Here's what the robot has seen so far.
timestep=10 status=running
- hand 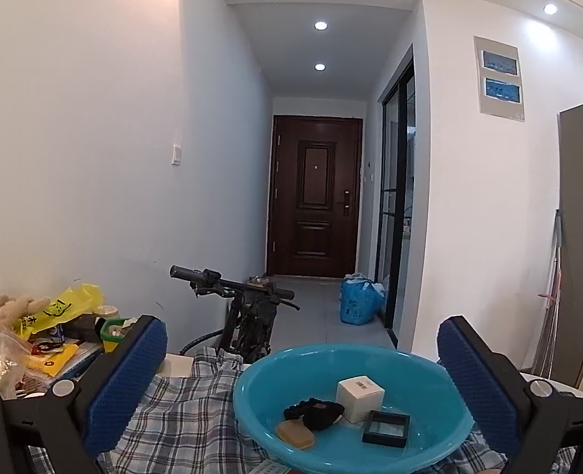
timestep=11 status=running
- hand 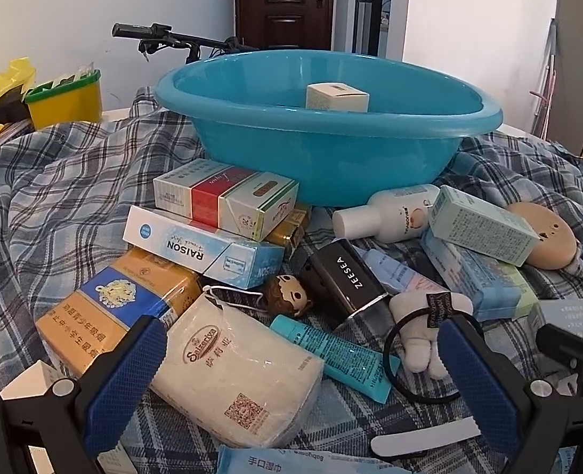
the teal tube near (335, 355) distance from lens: 15.5cm
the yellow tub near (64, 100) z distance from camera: 39.3cm
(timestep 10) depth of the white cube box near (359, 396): 47.5cm
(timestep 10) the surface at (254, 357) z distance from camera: 145.9cm
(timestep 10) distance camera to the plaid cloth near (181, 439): 40.7cm
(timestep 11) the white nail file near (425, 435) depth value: 12.6cm
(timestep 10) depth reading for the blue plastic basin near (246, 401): 39.7cm
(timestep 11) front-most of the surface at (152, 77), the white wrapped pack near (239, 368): the white wrapped pack near (239, 368)
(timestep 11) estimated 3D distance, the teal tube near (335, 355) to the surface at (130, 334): 10.1cm
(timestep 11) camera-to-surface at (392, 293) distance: 18.7cm
